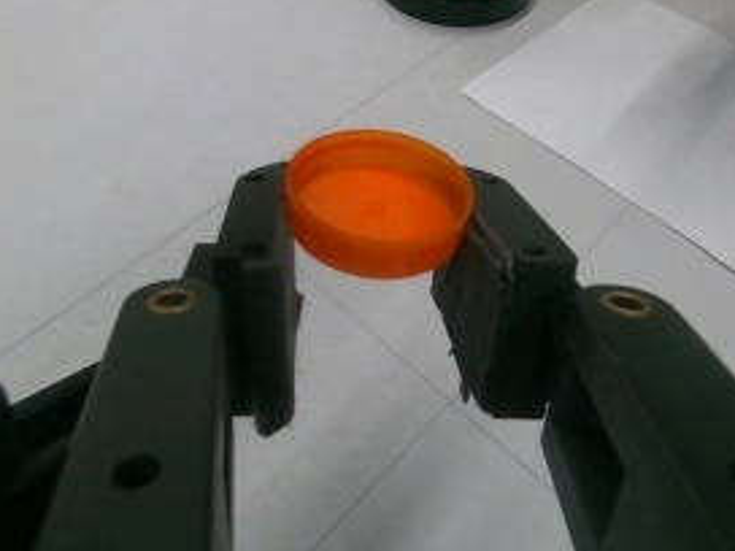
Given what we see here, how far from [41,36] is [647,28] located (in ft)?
0.800

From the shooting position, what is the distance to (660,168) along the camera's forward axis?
203 mm

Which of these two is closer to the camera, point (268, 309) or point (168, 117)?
point (268, 309)

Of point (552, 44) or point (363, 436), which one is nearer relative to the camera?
point (363, 436)

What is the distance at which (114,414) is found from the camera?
0.058 m

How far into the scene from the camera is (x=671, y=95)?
0.224 metres

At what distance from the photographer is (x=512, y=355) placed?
89mm

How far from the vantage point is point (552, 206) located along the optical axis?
0.191m

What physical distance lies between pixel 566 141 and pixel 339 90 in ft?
0.270

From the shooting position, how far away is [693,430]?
0.061m

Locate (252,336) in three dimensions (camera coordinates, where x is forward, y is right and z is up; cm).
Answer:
(8.3, -1.7, -0.9)

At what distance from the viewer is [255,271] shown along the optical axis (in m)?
0.080

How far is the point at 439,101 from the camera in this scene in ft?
0.705

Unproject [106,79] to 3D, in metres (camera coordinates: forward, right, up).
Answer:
(0.210, -0.097, 0.073)

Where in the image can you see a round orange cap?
(379, 203)

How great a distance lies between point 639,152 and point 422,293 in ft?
0.319

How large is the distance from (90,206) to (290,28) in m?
0.111

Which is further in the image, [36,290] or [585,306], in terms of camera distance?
[36,290]
